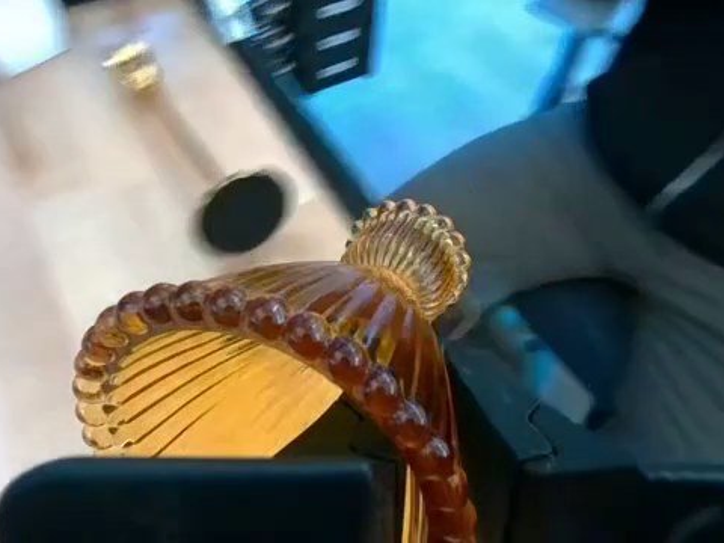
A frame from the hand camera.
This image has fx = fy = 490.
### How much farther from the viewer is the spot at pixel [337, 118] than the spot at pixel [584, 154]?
90.1 centimetres.

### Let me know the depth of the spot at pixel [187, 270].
32.9 centimetres.

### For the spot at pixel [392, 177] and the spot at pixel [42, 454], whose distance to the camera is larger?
The spot at pixel [392, 177].

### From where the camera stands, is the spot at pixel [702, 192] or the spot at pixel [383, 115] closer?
The spot at pixel [702, 192].

